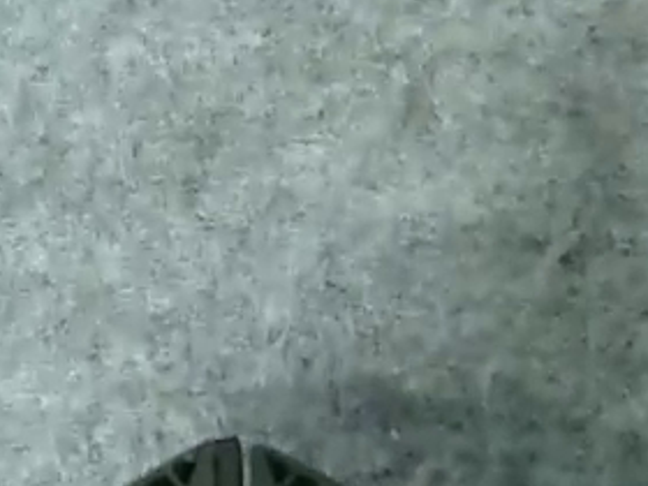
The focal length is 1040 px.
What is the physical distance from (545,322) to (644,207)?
0.03 metres

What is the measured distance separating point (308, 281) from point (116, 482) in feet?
0.15

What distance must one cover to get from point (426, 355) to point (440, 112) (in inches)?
1.73

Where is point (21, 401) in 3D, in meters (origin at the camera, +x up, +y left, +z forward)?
(-0.026, 0.050, 0.170)

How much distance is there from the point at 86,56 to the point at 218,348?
62 mm

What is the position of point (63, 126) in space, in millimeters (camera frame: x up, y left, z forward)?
(21, 47, 189)

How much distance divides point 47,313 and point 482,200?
7.6 centimetres

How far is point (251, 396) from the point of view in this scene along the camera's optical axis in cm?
16.7

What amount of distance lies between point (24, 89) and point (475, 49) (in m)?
0.08

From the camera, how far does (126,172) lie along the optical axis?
0.18 m

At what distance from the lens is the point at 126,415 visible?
0.17 m

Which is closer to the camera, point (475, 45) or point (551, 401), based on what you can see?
point (551, 401)

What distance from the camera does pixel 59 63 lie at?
0.636 feet

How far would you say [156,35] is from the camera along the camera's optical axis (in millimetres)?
194

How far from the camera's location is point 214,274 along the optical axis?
17.6 centimetres

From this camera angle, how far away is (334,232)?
0.580 ft

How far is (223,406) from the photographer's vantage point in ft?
0.55

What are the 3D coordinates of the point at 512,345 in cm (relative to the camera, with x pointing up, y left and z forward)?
(-1.7, -3.0, 16.7)

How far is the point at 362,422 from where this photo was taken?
0.540ft
